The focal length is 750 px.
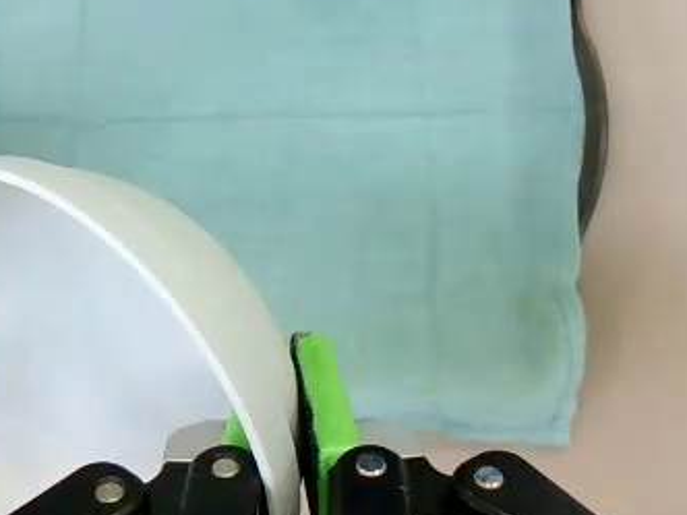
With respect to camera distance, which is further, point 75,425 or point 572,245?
point 572,245

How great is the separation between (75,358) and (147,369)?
0.078 feet

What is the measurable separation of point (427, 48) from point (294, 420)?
29.7cm

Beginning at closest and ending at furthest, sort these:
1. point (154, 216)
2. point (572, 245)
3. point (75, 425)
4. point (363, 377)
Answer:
point (154, 216) < point (75, 425) < point (572, 245) < point (363, 377)

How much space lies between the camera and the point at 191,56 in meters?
0.42

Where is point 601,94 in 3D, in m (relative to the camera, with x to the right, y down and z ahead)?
(0.129, -0.078, 0.351)

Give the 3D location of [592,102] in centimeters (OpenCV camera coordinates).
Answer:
(12.5, -7.5, 35.6)

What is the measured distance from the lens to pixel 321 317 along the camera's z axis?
0.43 m

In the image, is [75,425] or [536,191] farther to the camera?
[536,191]

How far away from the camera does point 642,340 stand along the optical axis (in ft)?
1.30

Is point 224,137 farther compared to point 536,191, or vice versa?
point 224,137

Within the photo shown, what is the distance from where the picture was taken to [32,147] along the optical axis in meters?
0.46

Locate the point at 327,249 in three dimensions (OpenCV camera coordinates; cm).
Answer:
(-0.9, -0.5, 42.4)

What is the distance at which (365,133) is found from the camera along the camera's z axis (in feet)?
1.34

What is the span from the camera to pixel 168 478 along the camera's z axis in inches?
4.93

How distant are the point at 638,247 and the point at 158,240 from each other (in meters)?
0.32

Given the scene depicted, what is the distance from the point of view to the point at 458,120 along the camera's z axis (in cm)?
39.8

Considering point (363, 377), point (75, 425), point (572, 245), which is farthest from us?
point (363, 377)

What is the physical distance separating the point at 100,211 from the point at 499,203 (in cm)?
29.8

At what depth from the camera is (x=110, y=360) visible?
0.20 m

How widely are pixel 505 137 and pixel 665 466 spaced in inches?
8.35

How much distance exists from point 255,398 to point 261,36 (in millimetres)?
324

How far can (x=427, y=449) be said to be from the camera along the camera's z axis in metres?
0.43
